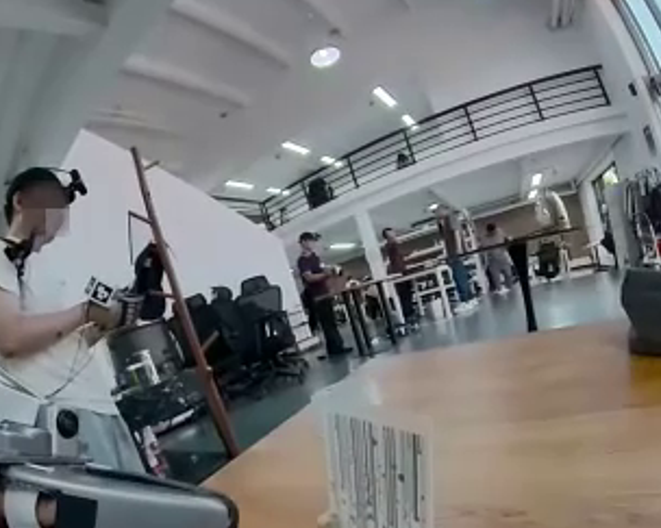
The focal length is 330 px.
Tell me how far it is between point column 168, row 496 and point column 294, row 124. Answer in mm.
Just about 6831mm.
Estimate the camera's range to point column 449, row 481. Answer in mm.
256mm or so.
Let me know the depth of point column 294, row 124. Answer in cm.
Somewhere near 634.7cm.
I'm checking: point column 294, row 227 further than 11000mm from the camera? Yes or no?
no
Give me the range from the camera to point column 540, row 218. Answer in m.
The camera is 1.563m from point column 540, row 218.
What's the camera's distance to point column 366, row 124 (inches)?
260.5in from the camera.
